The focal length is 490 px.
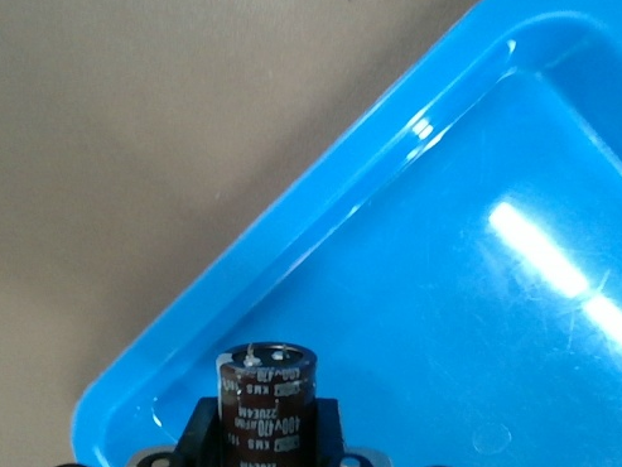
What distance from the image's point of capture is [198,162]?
0.648 ft

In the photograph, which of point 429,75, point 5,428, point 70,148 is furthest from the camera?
point 5,428

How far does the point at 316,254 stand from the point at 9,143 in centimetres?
13.7

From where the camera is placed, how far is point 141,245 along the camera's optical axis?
8.10 inches

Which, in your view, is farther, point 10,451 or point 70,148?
point 10,451

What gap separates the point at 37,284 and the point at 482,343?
0.19m

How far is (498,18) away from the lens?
0.15m

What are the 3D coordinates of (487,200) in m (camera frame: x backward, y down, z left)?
(-0.189, -0.013, -0.067)

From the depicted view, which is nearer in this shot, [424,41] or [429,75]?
[429,75]

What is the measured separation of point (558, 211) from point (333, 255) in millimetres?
87

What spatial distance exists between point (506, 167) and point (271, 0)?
107 millimetres

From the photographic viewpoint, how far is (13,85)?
0.20 m

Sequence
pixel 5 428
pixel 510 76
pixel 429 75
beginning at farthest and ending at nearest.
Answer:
pixel 5 428 → pixel 510 76 → pixel 429 75

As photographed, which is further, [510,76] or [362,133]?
[510,76]

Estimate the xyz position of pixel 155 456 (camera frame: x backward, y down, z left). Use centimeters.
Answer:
(-11.7, 5.5, 3.8)

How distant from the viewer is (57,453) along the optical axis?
0.747 ft

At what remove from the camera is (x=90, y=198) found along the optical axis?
8.03 inches

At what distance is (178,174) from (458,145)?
0.11 meters

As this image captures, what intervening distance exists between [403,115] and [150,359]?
0.12 meters

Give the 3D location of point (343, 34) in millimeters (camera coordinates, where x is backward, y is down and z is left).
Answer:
(-185, -74, -12)

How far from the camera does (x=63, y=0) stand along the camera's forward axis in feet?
0.63

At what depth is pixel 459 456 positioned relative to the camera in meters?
0.21

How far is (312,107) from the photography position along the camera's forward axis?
0.19m
